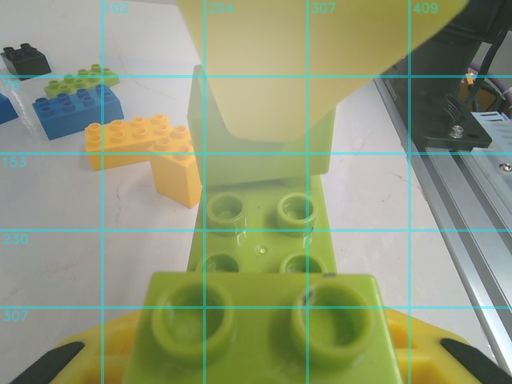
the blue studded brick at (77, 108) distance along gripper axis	7.7 inches
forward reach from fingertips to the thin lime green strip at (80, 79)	10.2 inches
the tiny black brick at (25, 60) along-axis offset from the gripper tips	10.8 inches
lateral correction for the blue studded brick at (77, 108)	left
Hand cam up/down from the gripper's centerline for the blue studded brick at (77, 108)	up
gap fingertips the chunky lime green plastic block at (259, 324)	1.9 inches
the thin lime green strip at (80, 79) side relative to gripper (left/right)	left
